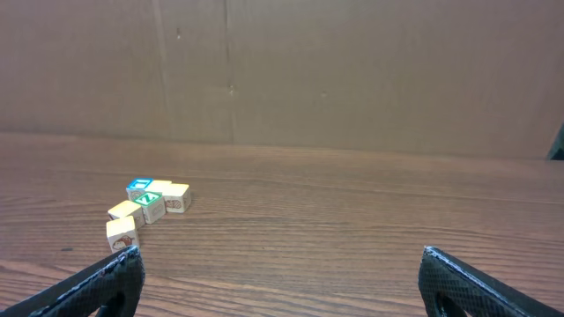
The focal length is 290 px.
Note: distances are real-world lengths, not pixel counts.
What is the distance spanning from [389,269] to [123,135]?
0.639 meters

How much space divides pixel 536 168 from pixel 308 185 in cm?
44.6

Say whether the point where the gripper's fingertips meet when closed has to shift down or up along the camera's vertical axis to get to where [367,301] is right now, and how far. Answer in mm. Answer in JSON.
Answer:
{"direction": "down", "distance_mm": 110}

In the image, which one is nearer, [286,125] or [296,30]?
[296,30]

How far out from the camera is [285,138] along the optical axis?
62.8 centimetres

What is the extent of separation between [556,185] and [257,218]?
0.516 metres

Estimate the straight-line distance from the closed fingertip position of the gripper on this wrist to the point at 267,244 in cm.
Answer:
27.3

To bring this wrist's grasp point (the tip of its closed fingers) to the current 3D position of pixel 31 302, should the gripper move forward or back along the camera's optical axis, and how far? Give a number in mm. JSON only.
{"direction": "back", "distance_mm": 36}

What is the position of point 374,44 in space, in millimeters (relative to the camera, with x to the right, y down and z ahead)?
(177, -209, 527)

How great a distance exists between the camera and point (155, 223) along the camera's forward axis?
394mm

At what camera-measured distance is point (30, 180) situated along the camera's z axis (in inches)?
19.45

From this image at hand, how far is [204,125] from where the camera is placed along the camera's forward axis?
0.639 meters

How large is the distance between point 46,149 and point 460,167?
860 mm

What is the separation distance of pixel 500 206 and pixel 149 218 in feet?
1.693

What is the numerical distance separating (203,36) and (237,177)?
288 millimetres

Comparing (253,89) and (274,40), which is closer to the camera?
(274,40)

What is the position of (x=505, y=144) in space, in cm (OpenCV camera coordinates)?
(46.1, -2.6, 57.8)

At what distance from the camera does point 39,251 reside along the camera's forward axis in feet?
1.132

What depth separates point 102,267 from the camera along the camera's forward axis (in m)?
0.075

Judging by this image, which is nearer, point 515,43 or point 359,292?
point 359,292

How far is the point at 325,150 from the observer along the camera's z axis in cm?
61.8

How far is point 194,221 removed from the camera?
1.307 feet

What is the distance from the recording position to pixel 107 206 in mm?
427

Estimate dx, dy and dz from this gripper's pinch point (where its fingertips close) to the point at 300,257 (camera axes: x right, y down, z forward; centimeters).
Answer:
(2.4, 8.4, 24.3)

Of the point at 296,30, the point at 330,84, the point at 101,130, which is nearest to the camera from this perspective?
the point at 296,30

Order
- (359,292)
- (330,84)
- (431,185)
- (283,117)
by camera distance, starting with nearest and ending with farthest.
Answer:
(359,292)
(431,185)
(330,84)
(283,117)

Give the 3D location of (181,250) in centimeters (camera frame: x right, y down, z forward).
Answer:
(-11.9, 11.4, 34.7)
